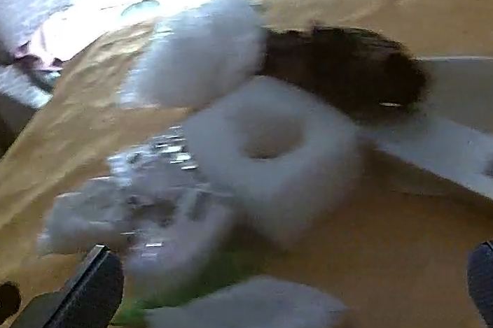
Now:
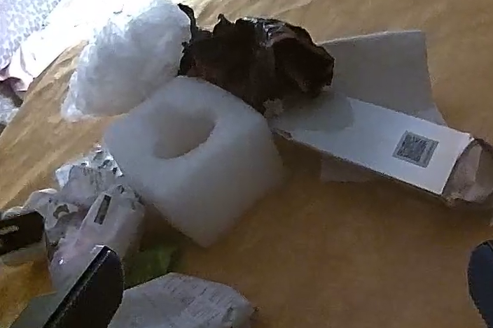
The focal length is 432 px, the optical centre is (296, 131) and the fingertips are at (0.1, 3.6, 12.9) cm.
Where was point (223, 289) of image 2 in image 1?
[319, 293]
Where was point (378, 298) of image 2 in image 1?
[457, 306]
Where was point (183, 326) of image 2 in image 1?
out of view
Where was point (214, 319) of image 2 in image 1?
[315, 322]
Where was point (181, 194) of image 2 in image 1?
[276, 196]
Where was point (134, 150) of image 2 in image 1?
[220, 147]
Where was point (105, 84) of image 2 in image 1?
[181, 77]
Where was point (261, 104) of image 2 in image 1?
[352, 113]
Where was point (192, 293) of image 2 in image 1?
[288, 296]
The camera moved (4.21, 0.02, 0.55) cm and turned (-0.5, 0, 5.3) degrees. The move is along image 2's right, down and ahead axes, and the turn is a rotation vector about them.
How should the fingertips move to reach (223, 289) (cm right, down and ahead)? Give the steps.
Same point in image 1: (319, 293)
Lens distortion: large, but it has little effect on this depth
Without the rotation = (319, 293) rotated by (0.5, 0, -5.3) degrees = (334, 286)
Shift in x = 334 - 223 = 111 px
Pixels from centre = 334 - 296 = 38 px
Depth = (focal length * move right - pixels from centre * move ahead) / shift = (432 * 4.21 - 38 * 0.55) / 111 = (1818.72 - 20.9) / 111 = 1797.82 / 111 = 16.2 cm
Right of the camera ~ -2.9 cm
Down from the camera ~ 6.3 cm
Offset = (right, down, depth) - fingertips = (-2.9, 6.3, 16.2) - (0.1, 3.6, 12.9) = (-3.0, 2.7, 3.3) cm
Between the fingers? no
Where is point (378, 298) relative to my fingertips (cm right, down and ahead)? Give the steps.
Same point in image 1: (457, 306)
Lens distortion: too large to triangulate
Depth ~ 15.6 cm
Right of the camera ~ 3.2 cm
Down from the camera ~ 6.5 cm
Offset = (right, down, depth) - fingertips = (3.2, 6.5, 15.6) - (0.1, 3.6, 12.9) = (3.1, 2.9, 2.7) cm
Between the fingers? no
